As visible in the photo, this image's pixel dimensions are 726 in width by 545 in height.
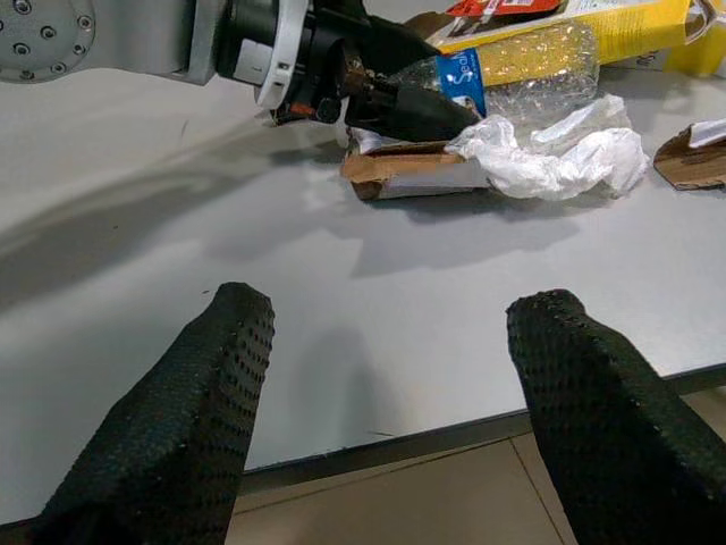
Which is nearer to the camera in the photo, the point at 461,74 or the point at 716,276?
the point at 716,276

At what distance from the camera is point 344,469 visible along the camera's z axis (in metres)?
0.165

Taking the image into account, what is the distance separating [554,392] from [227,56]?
0.201m

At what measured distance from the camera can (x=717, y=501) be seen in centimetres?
5.2

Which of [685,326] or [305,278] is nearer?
[685,326]

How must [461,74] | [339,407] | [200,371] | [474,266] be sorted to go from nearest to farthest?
[200,371] → [339,407] → [474,266] → [461,74]

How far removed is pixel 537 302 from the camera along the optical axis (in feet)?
0.304

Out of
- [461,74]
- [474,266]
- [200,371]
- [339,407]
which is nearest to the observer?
[200,371]

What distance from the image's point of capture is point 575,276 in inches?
7.73

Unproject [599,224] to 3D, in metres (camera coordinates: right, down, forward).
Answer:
(0.114, -0.021, 0.218)

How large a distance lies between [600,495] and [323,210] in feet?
0.664

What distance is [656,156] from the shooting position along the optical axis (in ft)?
0.799

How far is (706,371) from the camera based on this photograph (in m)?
0.164

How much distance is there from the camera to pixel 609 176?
0.704 ft

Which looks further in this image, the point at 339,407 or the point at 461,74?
the point at 461,74

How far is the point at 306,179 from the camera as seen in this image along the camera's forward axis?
10.89 inches

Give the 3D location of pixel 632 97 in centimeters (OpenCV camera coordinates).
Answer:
(18.3, -11.5, 30.6)

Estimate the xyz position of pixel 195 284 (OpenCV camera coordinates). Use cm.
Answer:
(-7.9, 0.8, 21.9)

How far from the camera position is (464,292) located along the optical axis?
0.197 metres

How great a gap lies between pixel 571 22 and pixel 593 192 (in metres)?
0.110

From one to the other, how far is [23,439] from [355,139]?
0.194m

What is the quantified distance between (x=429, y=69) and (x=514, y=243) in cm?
11.2

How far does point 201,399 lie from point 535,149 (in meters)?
0.212
